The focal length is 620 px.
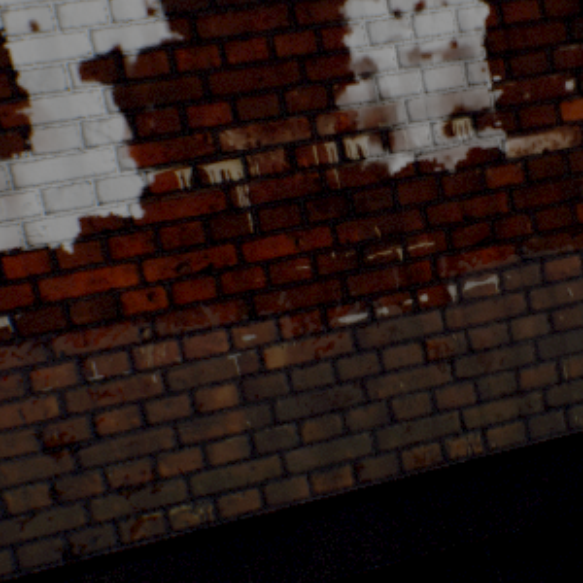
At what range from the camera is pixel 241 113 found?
2048mm

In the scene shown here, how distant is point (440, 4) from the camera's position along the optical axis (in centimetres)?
197

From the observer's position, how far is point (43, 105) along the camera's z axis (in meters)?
2.06

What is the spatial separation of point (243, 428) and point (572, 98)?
161cm

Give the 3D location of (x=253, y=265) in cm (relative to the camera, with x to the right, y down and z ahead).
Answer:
(-11, -9, 213)

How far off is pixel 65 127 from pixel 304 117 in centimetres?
74

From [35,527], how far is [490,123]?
6.55ft

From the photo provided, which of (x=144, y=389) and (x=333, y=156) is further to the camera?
(x=144, y=389)

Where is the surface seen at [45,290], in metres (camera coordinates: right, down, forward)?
(-0.75, -0.02, 2.15)

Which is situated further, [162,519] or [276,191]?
[162,519]

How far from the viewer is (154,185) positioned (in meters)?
2.09

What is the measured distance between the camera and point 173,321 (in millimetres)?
2160

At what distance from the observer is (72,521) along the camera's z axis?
2267 mm

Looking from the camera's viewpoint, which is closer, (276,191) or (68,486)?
(276,191)

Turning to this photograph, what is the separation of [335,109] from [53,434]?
1.38 metres

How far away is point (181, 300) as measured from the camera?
215 centimetres

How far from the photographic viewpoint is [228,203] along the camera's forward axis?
2.09 meters

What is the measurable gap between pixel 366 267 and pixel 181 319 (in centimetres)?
63

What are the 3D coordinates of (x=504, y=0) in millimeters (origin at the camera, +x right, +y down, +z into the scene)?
(727, -1001, 1964)

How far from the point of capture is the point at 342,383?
218cm

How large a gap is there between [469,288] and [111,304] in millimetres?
1184
